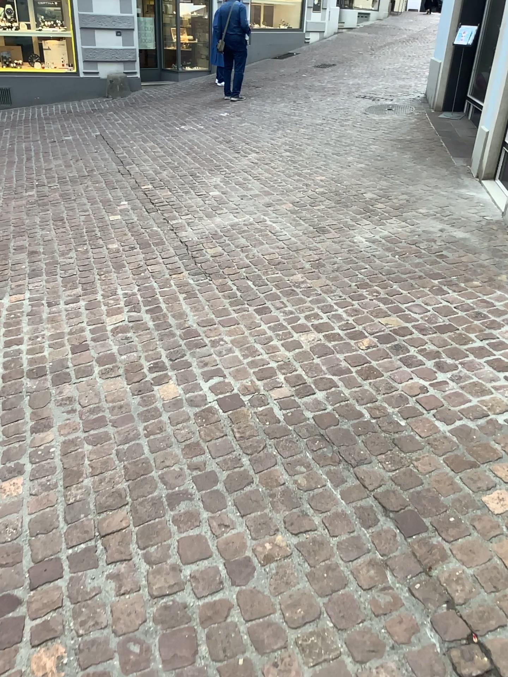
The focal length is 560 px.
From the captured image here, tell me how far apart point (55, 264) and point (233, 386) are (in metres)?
2.01

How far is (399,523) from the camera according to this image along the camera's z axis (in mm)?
1737

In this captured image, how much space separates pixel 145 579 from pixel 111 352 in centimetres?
135

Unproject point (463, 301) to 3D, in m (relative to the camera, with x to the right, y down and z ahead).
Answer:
(1.12, -0.16, 2.99)

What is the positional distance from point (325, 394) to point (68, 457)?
1042 mm

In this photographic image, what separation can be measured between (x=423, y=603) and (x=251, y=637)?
18.4 inches

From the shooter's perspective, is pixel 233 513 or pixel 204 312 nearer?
pixel 233 513

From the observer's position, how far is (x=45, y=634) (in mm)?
1520

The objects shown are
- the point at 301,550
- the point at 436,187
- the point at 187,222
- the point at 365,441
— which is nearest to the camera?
the point at 301,550

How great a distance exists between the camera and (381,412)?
2.21m

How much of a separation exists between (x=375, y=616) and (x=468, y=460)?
2.30 feet

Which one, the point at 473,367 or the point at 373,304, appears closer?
the point at 473,367

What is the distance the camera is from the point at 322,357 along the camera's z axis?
2576 millimetres

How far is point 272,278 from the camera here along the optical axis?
335cm

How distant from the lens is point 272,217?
432 cm

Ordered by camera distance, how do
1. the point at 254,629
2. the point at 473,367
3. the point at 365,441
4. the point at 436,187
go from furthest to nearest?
the point at 436,187 > the point at 473,367 > the point at 365,441 > the point at 254,629

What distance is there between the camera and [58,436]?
7.35 feet

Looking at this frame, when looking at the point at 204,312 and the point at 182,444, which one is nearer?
the point at 182,444

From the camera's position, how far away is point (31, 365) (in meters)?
2.73

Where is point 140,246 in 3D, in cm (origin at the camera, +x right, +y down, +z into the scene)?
(-80, -61, 400)

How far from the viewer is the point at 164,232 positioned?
4191 millimetres

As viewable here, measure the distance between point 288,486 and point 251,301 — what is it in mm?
1386

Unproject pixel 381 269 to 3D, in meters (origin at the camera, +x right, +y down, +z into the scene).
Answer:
(0.77, -0.37, 3.38)
